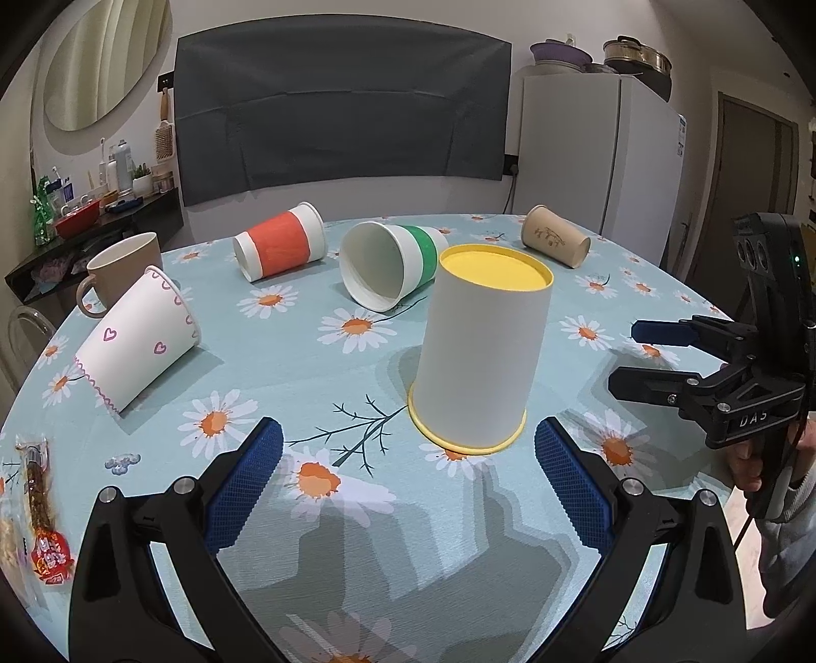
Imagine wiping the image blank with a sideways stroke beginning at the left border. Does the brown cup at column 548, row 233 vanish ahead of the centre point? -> no
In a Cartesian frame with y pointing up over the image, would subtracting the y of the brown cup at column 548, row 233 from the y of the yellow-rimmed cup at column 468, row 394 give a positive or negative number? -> negative
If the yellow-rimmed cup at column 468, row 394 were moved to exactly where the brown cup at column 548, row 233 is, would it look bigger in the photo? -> no
